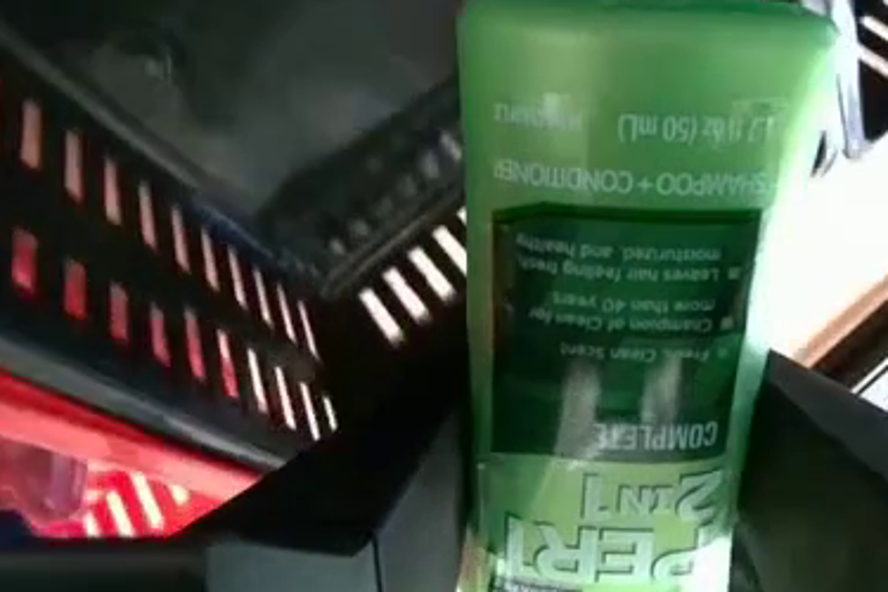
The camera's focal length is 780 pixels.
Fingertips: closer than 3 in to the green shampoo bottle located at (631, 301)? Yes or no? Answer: yes
